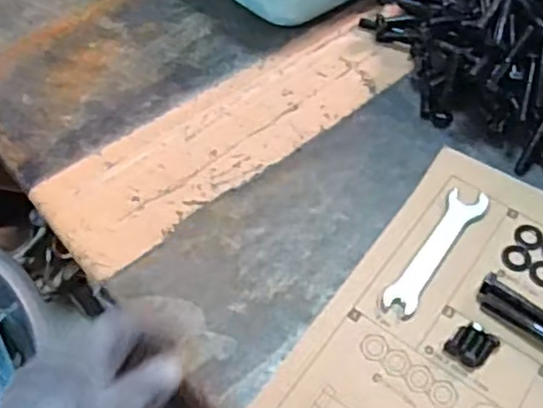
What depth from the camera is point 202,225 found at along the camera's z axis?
20.43 inches

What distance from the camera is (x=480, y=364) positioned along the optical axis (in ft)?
1.372

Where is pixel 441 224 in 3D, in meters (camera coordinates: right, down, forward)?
(0.119, 0.014, 0.476)

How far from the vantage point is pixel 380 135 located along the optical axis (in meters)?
0.565

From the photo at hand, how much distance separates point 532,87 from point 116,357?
37.1cm

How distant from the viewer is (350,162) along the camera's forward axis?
55.0 centimetres

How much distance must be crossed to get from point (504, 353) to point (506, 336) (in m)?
0.011

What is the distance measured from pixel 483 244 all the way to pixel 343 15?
300 millimetres

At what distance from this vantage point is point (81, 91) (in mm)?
614

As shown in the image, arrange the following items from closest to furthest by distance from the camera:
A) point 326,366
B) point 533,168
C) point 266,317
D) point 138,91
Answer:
1. point 326,366
2. point 266,317
3. point 533,168
4. point 138,91

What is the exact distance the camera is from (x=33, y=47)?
25.53 inches

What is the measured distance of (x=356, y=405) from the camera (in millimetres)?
408

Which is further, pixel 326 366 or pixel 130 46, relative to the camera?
pixel 130 46

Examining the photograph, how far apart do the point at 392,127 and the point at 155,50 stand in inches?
9.40

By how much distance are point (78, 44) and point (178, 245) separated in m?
0.258

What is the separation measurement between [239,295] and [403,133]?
7.75 inches

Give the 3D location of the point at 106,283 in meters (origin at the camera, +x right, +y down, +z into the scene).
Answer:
(-0.116, 0.055, 0.492)

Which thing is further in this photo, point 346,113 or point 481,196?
point 346,113

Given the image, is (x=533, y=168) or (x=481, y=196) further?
(x=533, y=168)

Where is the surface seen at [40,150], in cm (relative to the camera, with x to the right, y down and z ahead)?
(-19.2, -4.6, 57.3)

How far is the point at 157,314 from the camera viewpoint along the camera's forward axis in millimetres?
476

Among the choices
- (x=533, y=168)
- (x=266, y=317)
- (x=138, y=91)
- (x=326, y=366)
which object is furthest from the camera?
(x=138, y=91)

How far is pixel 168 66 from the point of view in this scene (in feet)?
2.057
